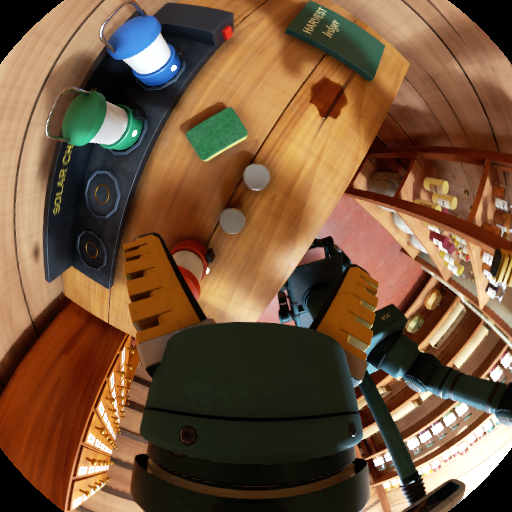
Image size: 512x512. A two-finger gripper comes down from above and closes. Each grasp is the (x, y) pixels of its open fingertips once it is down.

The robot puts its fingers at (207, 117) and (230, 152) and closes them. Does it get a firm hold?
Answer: Yes

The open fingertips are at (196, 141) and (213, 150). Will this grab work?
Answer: No

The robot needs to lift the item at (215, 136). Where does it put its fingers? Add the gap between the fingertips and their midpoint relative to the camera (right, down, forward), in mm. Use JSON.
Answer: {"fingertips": [[206, 117], [229, 154]], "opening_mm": 88, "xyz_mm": [-70, -220, 300]}

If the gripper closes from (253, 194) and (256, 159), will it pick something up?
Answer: Yes

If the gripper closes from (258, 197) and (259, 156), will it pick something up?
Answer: Yes

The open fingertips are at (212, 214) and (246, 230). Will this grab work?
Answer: Yes

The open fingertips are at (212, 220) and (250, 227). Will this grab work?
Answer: Yes

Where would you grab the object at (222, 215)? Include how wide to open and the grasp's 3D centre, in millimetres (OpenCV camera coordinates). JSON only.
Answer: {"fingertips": [[215, 215], [249, 219]], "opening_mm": 68, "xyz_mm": [-45, -74, 364]}

